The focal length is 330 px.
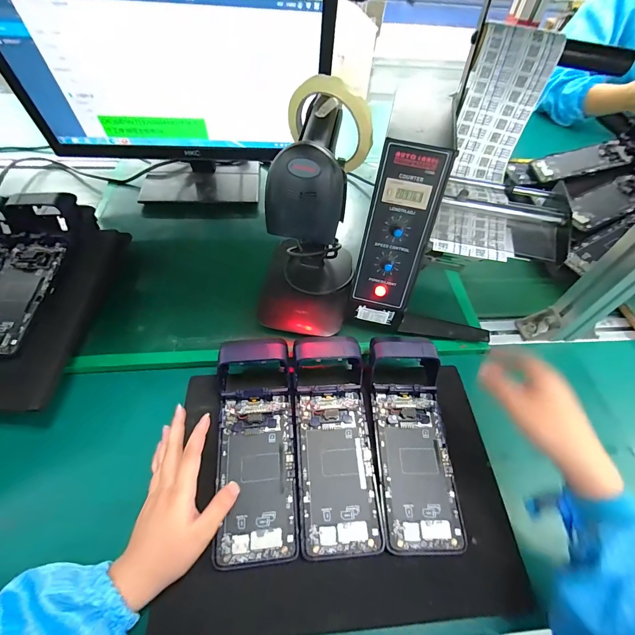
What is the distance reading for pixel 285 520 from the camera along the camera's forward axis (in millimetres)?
324

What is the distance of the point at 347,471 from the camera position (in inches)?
13.91

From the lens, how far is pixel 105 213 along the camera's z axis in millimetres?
594

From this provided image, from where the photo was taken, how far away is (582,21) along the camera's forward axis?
911 millimetres

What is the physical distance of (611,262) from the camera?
0.40 m

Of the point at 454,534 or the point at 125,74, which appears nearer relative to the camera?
the point at 454,534

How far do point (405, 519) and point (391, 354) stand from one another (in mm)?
169

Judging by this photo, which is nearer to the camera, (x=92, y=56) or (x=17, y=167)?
(x=92, y=56)

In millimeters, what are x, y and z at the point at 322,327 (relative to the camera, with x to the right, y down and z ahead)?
(6, 13, 453)

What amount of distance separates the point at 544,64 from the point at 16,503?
0.77 meters

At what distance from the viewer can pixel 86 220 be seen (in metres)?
0.48

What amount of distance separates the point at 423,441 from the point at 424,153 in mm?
307

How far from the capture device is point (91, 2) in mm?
405

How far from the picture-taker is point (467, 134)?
0.40 metres

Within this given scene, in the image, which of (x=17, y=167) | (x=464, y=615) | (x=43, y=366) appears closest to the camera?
(x=464, y=615)

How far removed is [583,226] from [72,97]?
83.8cm

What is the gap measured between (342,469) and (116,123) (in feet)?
1.98

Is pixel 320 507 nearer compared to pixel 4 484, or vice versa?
pixel 320 507

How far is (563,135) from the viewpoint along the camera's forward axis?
97.1 centimetres

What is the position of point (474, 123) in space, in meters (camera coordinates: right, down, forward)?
(0.184, -0.227, 0.390)

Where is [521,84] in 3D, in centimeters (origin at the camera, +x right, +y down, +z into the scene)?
(22.6, -25.8, 36.9)

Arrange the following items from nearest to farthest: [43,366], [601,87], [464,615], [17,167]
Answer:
1. [464,615]
2. [43,366]
3. [17,167]
4. [601,87]

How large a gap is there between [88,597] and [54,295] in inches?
12.61
